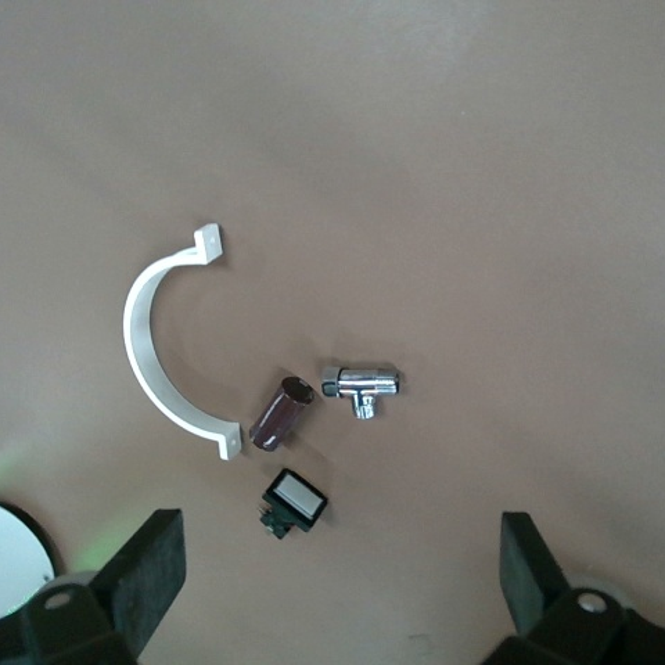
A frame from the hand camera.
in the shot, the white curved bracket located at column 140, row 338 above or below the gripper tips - Above
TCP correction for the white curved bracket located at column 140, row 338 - Left 19.3 cm / up 3.6 cm
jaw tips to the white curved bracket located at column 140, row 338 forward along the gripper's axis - 30.0 cm
